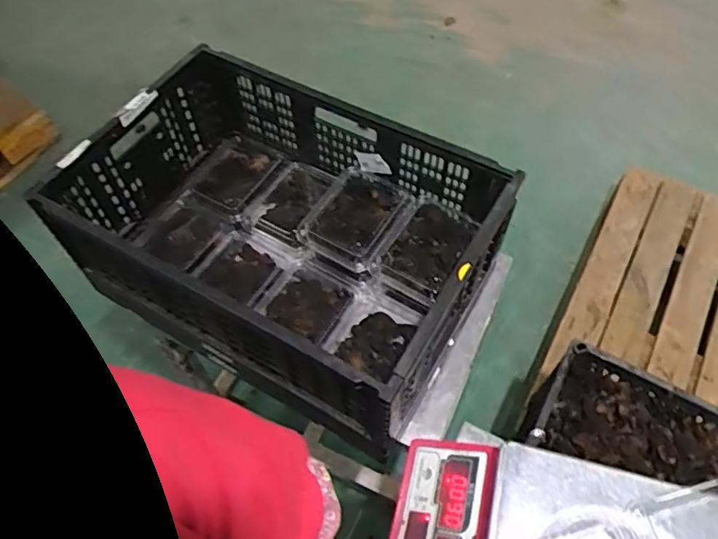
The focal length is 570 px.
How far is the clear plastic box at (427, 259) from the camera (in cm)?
91.2
